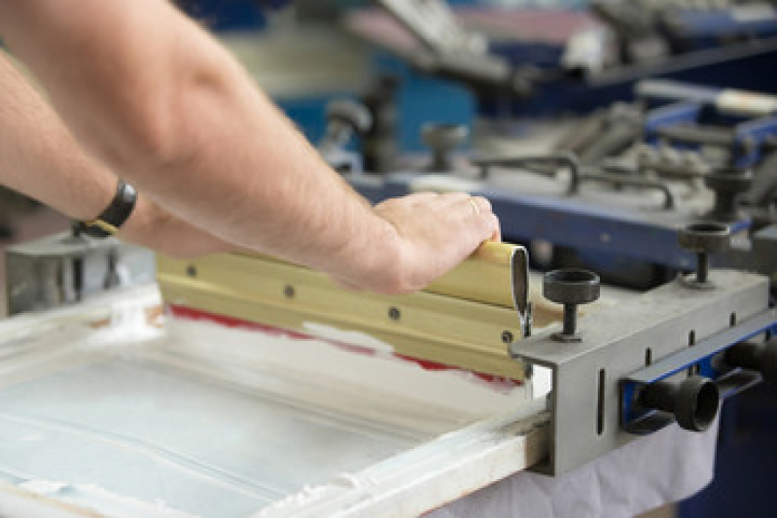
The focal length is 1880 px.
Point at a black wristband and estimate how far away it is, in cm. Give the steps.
Pixel: (112, 213)
Edge pixels: (88, 235), (135, 190)
Size in the image = √((135 − 88)² + (235 − 190)²) = 65 px
True size ≈ 5.4 cm
Distance from the camera = focal length × true size / size in the image = 1880 × 5.4 / 65 = 156.2 cm
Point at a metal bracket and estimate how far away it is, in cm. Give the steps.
Pixel: (632, 352)
Edge pixels: (539, 468), (760, 276)
Size in the image = √((760 − 539)² + (468 − 276)²) = 293 px
True size ≈ 22.4 cm
Distance from the camera = focal length × true size / size in the image = 1880 × 22.4 / 293 = 143.7 cm
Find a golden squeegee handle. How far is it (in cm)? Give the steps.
Pixel: (473, 276)
Edge pixels: (239, 255), (527, 280)
Size in the image = √((527 − 239)² + (280 − 255)²) = 289 px
True size ≈ 23.3 cm
Distance from the camera = focal length × true size / size in the image = 1880 × 23.3 / 289 = 151.6 cm
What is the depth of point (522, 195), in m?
2.015
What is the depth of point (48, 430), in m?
1.520
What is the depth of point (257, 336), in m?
1.701
